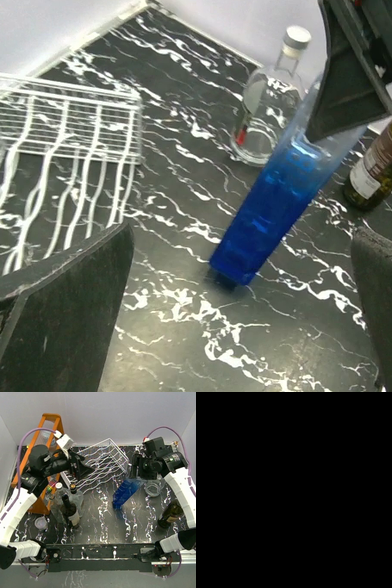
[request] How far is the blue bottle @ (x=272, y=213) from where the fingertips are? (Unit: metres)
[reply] 0.247 m
